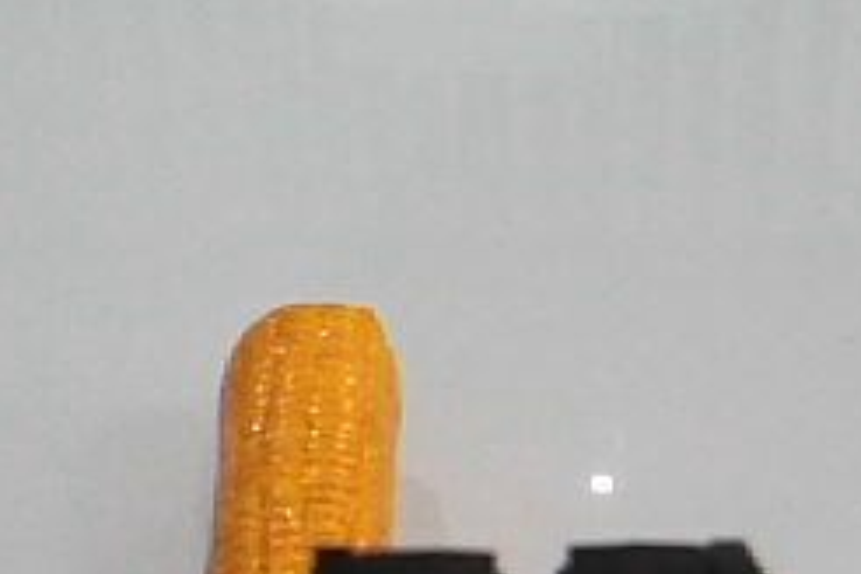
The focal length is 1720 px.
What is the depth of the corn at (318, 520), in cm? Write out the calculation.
True span: about 3.8 cm
Opposite edges: (214, 513), (392, 526)
Span in pixels = sqrt((392 - 214)^2 + (526 - 513)^2) = 178 px
Distance from the camera = focal length * true span / span in pixels = 1720 * 3.8 / 178 = 36.7 cm
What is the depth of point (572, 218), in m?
0.571
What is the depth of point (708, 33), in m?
0.728
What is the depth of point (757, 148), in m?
0.620
